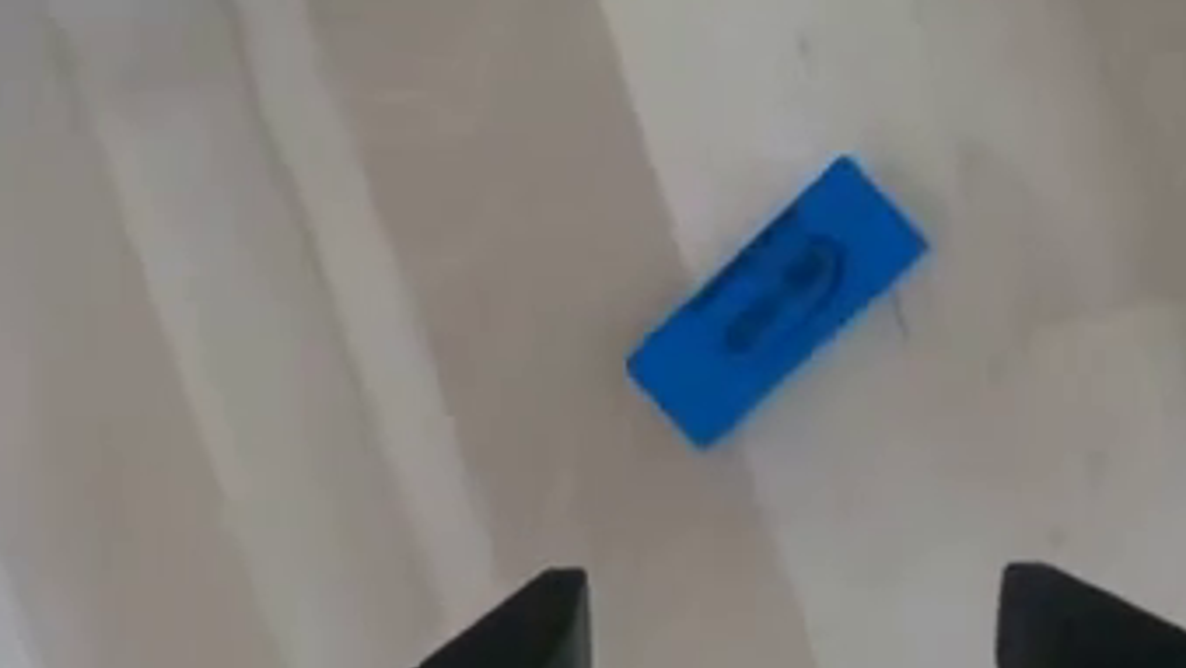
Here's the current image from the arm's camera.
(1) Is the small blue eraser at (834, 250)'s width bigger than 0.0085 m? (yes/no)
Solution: Yes.
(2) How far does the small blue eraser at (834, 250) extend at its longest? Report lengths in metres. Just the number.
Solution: 0.048
